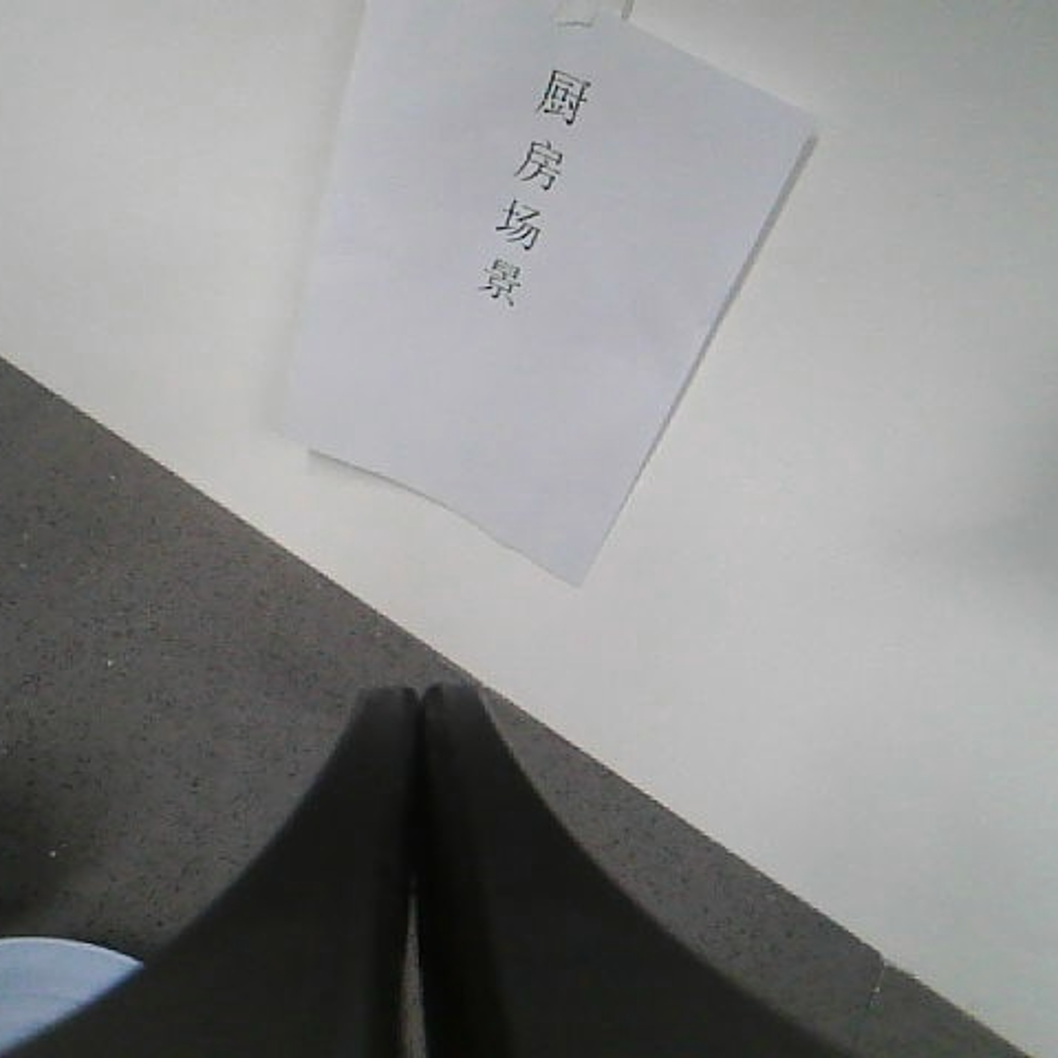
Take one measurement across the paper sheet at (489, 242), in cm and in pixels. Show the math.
Physical size ≈ 21.3 cm
Edge pixels: (335, 163), (701, 352)
Apparent size = sqrt((701 - 335)^2 + (352 - 163)^2) = 412 px
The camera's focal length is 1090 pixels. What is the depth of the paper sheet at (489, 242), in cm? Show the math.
Depth = focal length * physical size / apparent size = 1090 * 21.3 / 412 = 56.4 cm
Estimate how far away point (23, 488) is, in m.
0.760
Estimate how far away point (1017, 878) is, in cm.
56.2
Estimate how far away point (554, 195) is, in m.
0.534
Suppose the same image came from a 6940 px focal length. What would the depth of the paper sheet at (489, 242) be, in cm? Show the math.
Depth = focal length * physical size / apparent size = 6940 * 21.3 / 412 = 358.8 cm
